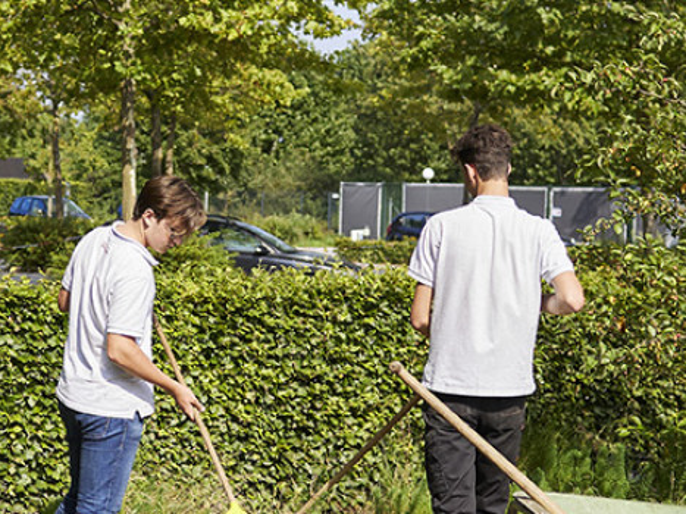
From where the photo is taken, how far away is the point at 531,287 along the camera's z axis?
14.6ft

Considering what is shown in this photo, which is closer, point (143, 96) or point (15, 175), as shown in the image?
point (143, 96)

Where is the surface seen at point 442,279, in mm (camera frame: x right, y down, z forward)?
(292, 68, 4470)

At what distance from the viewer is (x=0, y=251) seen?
71.4 ft

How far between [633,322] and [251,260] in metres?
12.4

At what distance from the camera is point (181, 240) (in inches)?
166

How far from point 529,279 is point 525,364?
254mm

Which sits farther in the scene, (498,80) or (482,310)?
(498,80)

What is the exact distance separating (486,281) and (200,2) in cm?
1083

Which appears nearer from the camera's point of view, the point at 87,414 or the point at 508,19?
the point at 87,414

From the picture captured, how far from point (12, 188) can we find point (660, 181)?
45693mm

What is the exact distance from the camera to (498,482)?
4.62 m

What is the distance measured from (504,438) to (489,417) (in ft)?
0.31

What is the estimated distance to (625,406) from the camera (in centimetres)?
720

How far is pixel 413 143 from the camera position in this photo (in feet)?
180

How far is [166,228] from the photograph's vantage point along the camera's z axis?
4119mm

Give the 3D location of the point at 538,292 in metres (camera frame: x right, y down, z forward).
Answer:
(0.57, 0.11, 4.48)

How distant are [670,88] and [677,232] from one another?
25.7 inches

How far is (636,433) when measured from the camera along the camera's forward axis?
6.81 meters

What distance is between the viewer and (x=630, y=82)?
261 inches

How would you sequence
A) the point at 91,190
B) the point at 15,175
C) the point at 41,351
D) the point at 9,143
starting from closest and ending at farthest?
the point at 41,351 → the point at 9,143 → the point at 91,190 → the point at 15,175

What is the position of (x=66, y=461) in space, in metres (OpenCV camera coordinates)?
(-1.19, 0.89, 6.29)

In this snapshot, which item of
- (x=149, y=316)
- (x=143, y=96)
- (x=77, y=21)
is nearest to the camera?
(x=149, y=316)
